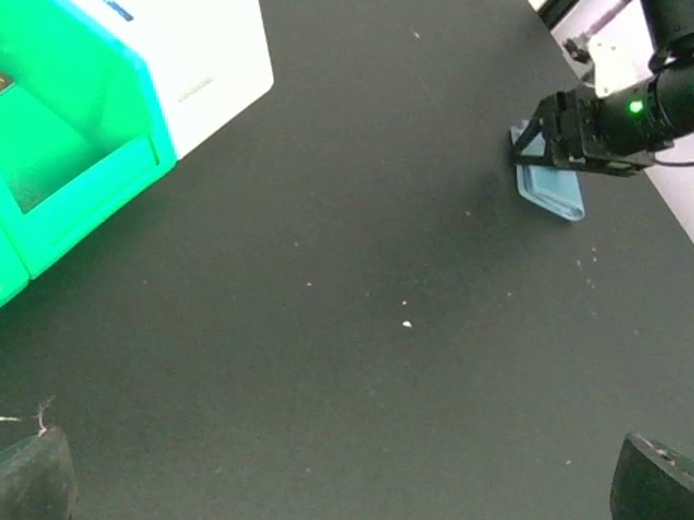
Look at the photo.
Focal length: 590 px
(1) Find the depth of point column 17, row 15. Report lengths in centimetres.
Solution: About 33.4 cm from the camera.
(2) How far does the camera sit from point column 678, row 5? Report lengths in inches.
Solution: 17.2 in, roughly.
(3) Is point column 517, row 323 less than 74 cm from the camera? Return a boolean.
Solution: True
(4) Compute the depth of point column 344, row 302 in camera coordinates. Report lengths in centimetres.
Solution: It's 41.2 cm away.
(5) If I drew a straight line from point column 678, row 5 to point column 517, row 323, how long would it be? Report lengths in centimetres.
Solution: It comes to 26.9 cm.
